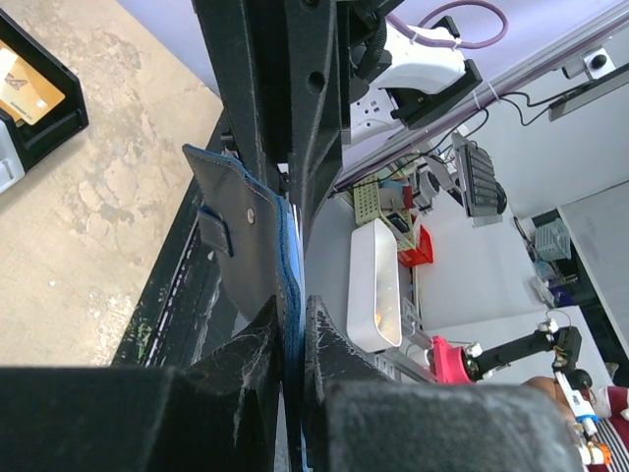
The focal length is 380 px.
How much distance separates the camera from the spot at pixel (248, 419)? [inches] 2.5
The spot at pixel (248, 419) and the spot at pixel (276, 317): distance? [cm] 5.3
